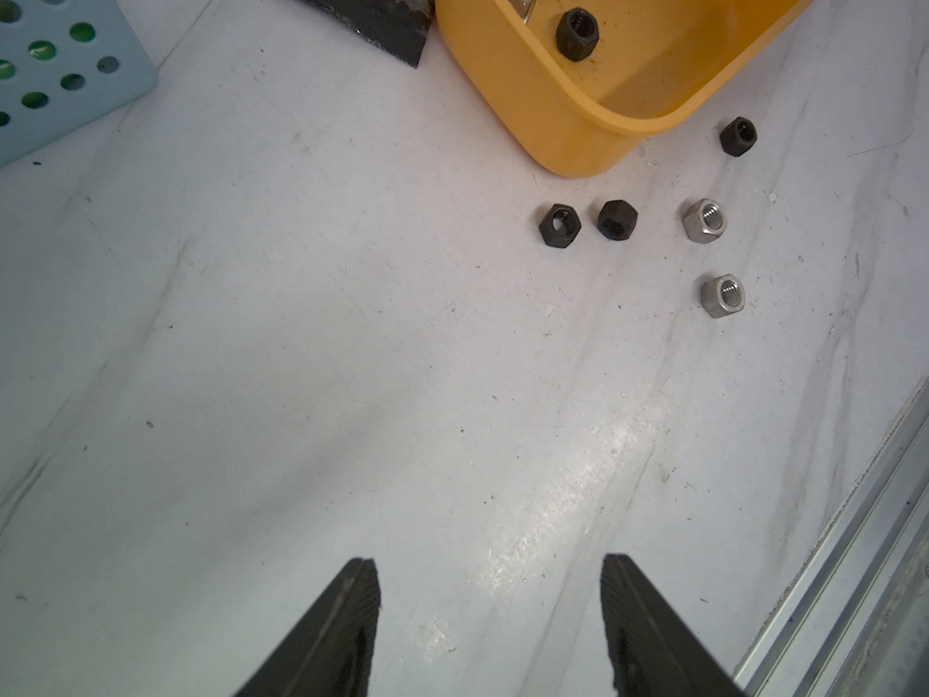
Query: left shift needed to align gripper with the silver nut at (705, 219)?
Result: no
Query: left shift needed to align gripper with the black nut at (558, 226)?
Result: no
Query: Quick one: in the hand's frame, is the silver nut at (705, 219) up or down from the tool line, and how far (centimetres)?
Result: 4.2 cm up
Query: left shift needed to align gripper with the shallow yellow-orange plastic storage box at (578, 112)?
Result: no
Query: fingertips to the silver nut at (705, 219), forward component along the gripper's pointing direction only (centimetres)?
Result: 20.7 cm
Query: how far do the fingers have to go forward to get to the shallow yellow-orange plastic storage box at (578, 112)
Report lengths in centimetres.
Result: 14.4 cm
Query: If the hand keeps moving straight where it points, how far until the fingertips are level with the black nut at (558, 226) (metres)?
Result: 0.177 m
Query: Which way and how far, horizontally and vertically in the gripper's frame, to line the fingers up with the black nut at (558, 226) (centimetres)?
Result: 5.1 cm right, 4.3 cm up
